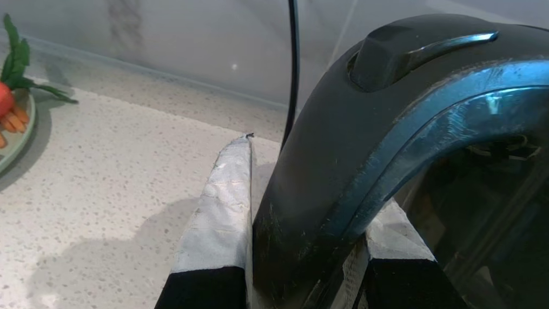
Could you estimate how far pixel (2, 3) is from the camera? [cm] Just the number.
35.8

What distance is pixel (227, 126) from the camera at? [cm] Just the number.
42.3

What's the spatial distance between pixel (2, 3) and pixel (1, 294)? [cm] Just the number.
29.5

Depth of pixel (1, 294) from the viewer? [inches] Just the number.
9.8

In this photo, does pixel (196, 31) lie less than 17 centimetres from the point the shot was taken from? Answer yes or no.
No.

